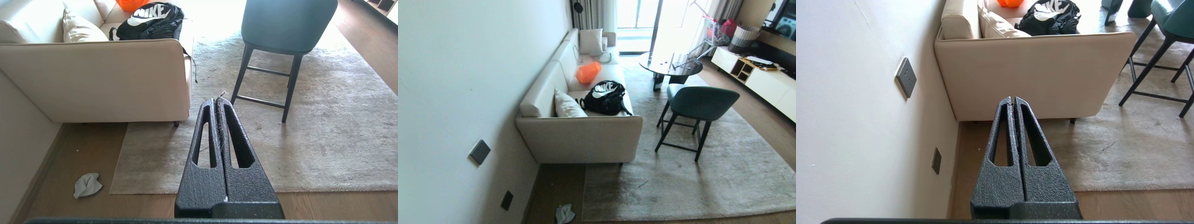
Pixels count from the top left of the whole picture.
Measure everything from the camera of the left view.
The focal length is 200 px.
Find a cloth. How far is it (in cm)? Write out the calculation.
Position in the image: (87, 185)
Opposite edges: (82, 175), (90, 195)
Span in the image = √((90 − 82)² + (195 − 175)²) = 22 px
True span ≈ 11.9 cm
Distance from the camera = focal length × true span ÷ span in the image = 200 × 11.9 ÷ 22 = 108.2 cm
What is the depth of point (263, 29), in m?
0.954
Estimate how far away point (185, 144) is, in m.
1.259
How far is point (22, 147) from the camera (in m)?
1.030
